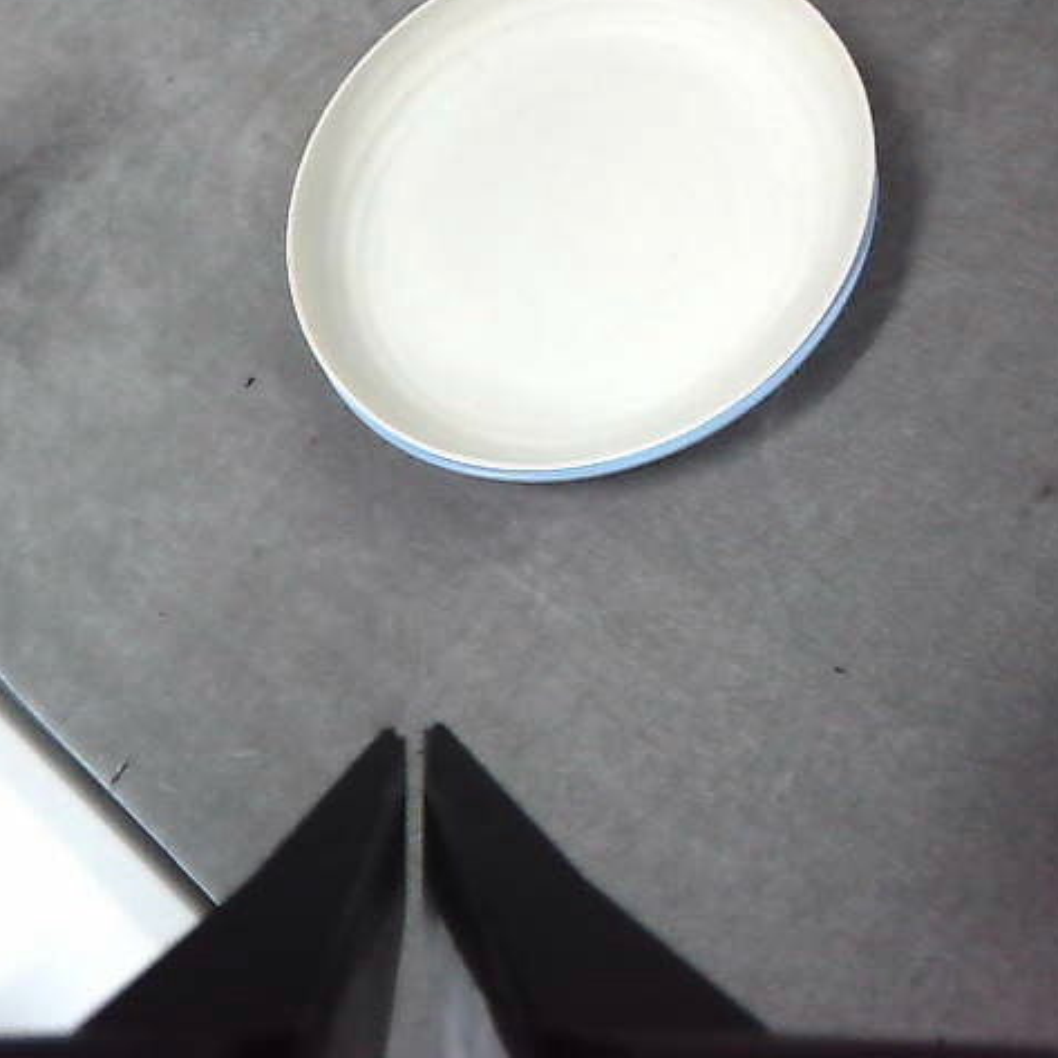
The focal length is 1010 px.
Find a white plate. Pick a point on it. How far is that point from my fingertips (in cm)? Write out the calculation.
Where the fingertips would meet: at (417, 760), depth ≈ 12.3 cm
White plate: at (580, 218), depth ≈ 37.3 cm
Ahead = object depth − fingertip depth = 37.3 − 12.3 = 25.0 cm
Right of the fingertips ≈ 6.2 cm
Down from the fingertips ≈ -14.1 cm
Straight-line distance = √(ahead² + right² + down²) = √(25.0² + 6.2² + (-14.1)²) = 29.4 cm
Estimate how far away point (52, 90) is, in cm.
51.1
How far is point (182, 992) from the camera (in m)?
0.070
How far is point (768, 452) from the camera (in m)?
0.325
